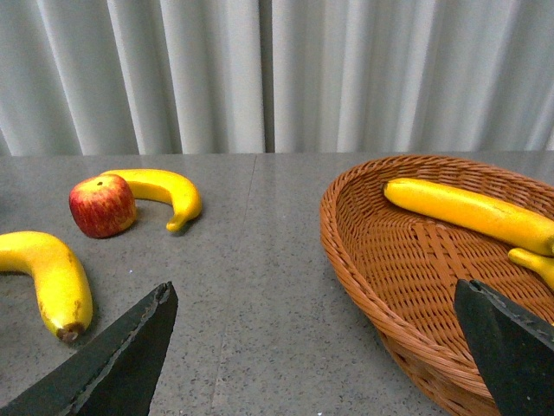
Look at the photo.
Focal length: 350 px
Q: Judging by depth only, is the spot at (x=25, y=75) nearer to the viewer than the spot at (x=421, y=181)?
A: No.
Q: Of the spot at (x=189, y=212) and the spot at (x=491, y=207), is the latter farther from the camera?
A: No.
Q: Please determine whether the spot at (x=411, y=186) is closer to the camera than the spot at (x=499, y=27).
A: Yes.
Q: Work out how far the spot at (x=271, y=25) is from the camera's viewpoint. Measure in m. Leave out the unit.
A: 0.553
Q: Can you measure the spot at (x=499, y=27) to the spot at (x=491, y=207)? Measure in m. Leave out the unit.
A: 0.374
